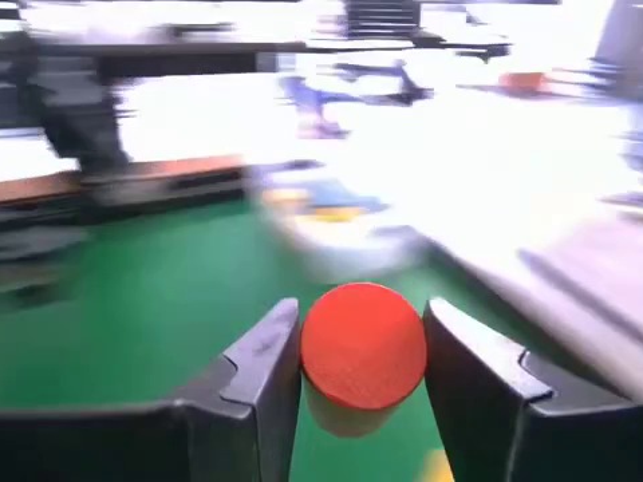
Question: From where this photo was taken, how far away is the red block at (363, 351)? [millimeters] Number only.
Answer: 97

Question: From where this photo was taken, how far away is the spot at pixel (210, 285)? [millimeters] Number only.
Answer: 459

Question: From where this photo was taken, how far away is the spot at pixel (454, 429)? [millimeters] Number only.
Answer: 82

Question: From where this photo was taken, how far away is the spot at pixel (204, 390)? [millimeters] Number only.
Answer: 63

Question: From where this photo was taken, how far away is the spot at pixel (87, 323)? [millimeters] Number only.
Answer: 405

